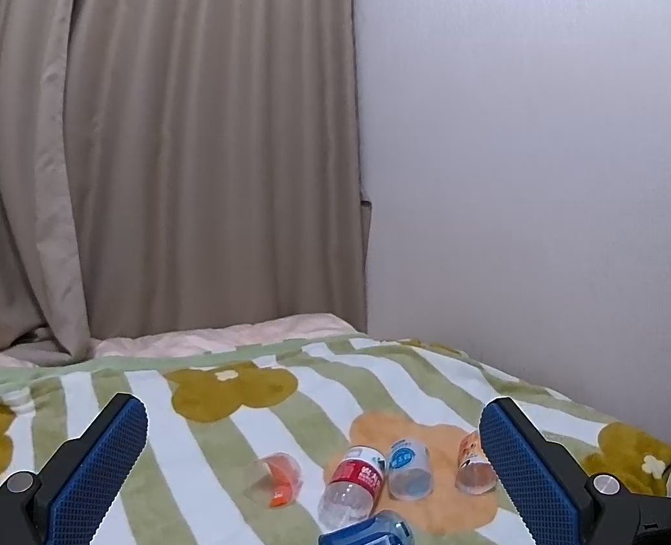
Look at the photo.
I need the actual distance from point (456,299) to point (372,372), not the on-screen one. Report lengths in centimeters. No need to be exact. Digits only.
38
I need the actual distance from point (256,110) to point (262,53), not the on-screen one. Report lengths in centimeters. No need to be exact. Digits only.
19
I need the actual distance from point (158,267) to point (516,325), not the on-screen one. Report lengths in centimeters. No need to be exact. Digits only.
94
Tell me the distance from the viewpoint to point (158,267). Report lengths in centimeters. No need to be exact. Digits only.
101
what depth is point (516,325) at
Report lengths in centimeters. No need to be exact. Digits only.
89
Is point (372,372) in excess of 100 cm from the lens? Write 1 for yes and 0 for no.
0
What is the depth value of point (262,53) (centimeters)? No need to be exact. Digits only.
105
